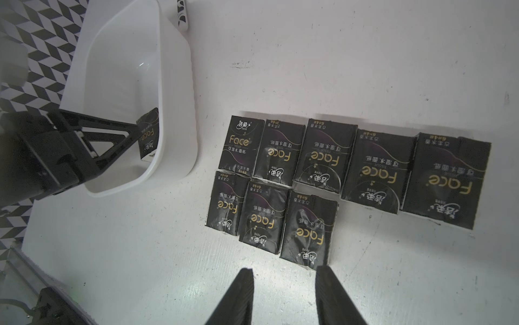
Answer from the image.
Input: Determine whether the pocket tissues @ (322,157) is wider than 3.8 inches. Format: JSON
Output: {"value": false}
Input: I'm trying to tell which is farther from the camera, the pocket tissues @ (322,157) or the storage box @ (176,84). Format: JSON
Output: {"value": "storage box"}
